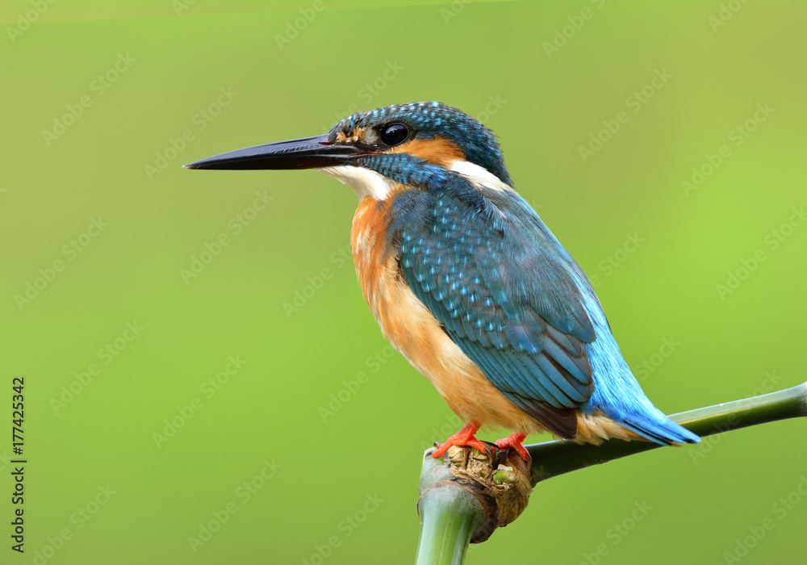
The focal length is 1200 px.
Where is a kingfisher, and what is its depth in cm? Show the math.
Location: (471, 279)
Endpoints: (334, 126), (665, 445)
Size in pixels = sqrt((665 - 334)^2 + (445 - 126)^2) = 460 px
Actual size ≈ 11.6 cm
Distance from the camera = focal length * actual size / size in pixels = 1200 * 11.6 / 460 = 30.3 cm
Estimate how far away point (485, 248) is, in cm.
30.0
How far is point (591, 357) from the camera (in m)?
0.289
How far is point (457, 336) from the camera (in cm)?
29.9
